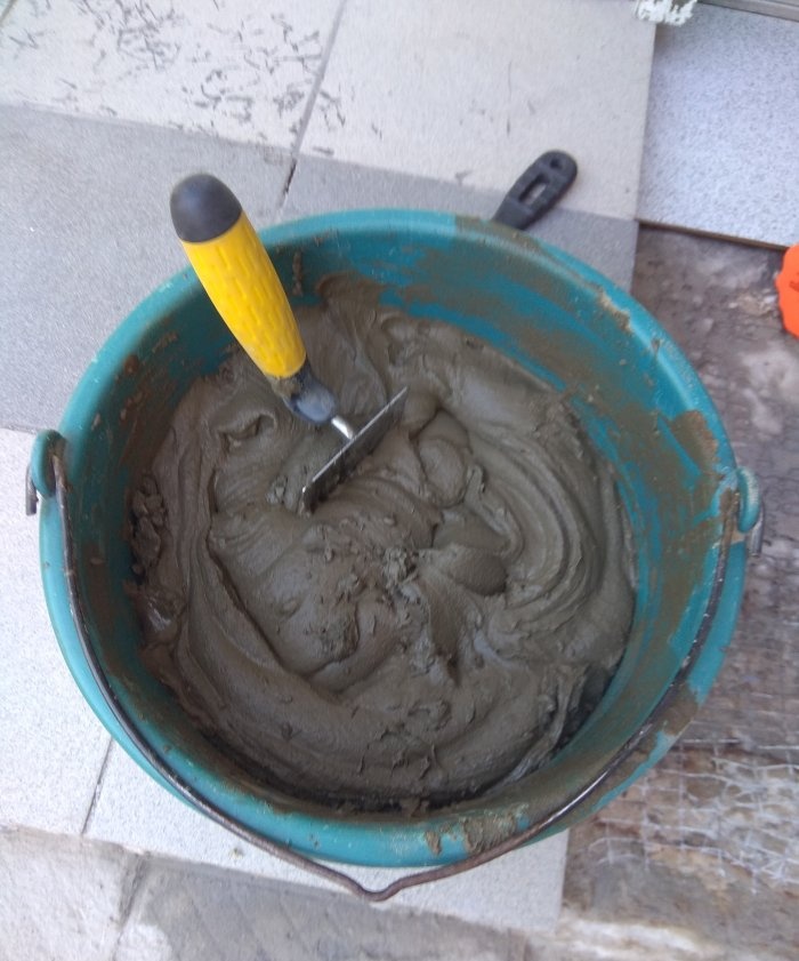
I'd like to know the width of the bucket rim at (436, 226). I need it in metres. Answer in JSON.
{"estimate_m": 0.302}

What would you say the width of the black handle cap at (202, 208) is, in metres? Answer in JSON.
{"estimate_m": 0.026}

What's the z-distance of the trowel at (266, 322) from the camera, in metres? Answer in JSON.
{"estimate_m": 0.436}

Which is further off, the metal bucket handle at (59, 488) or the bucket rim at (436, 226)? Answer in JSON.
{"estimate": "bucket rim"}

